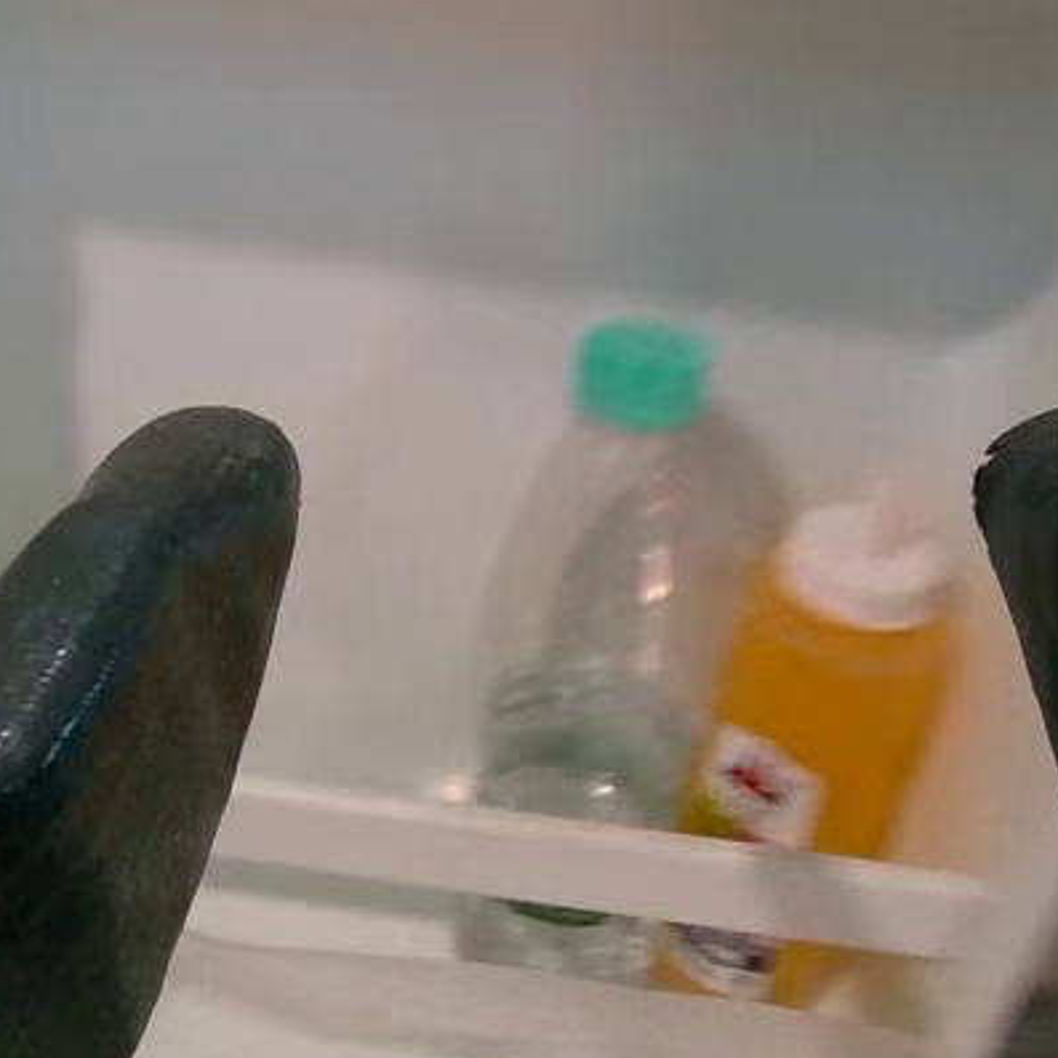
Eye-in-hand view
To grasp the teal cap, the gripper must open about 3.1 cm.
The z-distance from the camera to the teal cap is 25.3 cm.
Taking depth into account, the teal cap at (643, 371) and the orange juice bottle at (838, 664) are 8.1 cm apart.
